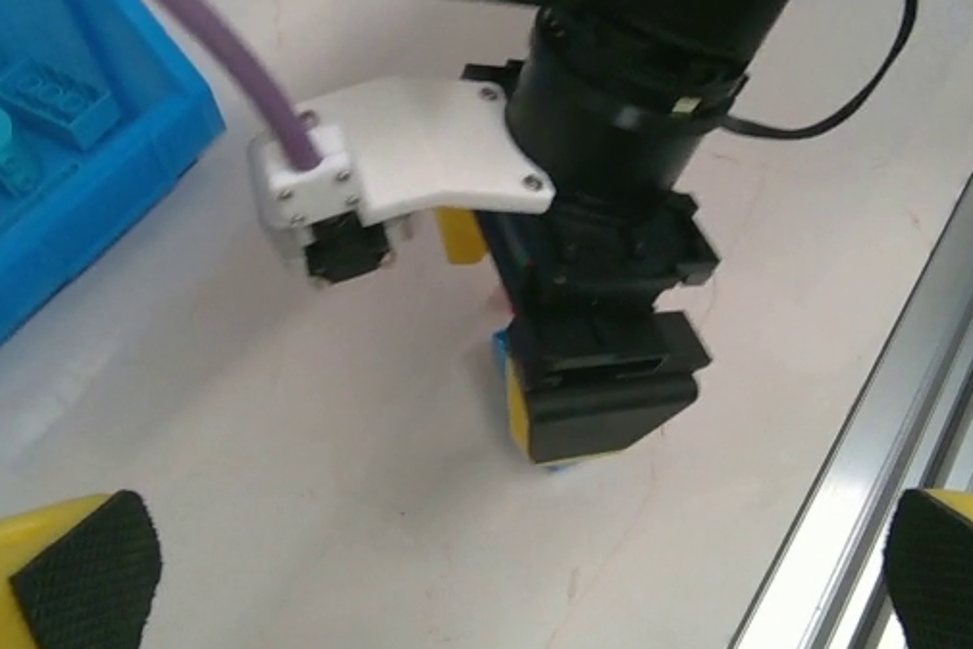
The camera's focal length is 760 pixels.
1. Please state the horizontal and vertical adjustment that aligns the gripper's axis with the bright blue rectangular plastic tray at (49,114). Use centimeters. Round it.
The in-plane displacement from the gripper axis to the bright blue rectangular plastic tray at (49,114) amounts to 26 centimeters to the left and 4 centimeters down.
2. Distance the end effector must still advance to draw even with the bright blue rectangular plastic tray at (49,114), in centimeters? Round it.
I'd say 34 centimeters.
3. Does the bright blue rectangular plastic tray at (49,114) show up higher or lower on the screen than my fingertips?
In the picture, the bright blue rectangular plastic tray at (49,114) appears higher than the fingertips.
